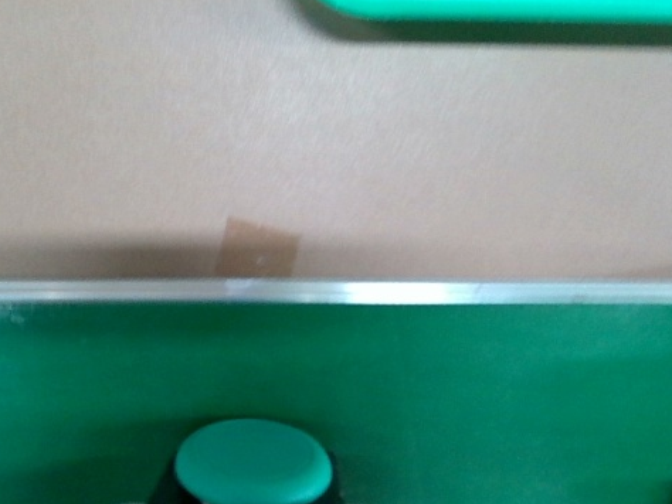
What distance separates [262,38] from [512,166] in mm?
107

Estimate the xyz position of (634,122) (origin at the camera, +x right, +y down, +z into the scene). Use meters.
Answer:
(0.116, -0.050, 0.225)

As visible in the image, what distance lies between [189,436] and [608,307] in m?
0.123

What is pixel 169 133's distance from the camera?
0.204 meters

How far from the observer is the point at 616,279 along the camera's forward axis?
23.3 cm

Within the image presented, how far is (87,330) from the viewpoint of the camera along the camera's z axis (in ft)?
0.470

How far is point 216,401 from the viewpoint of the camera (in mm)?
151

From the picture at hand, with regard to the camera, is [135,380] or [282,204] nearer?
[135,380]

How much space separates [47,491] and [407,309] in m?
0.116

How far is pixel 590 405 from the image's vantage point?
0.543 feet

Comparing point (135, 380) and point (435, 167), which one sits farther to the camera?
point (435, 167)

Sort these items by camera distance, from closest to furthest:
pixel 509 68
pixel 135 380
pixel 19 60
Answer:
pixel 135 380, pixel 19 60, pixel 509 68

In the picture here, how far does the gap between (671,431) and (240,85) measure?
0.183 metres

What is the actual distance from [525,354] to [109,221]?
15.4cm

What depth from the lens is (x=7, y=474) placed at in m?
0.146

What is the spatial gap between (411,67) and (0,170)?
159 millimetres

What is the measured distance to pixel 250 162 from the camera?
209 millimetres

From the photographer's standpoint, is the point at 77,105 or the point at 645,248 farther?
the point at 645,248

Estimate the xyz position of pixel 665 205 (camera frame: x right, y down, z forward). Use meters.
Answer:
(0.132, -0.018, 0.232)

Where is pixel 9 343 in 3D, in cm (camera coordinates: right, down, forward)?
(-8.9, 2.5, 14.1)

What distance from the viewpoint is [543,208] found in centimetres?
22.6

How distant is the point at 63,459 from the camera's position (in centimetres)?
14.7

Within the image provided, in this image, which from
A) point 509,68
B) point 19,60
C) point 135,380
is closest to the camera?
point 135,380
